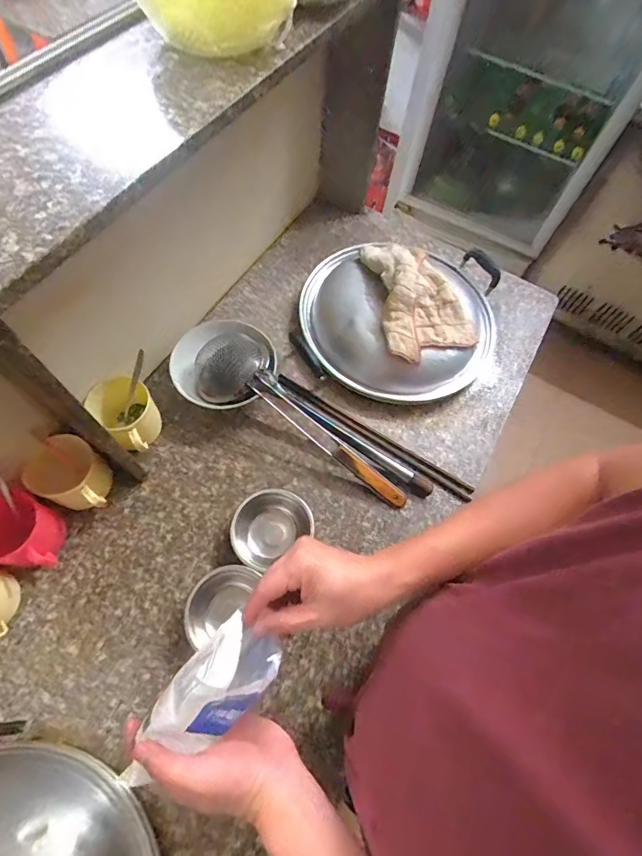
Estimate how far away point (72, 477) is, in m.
0.619
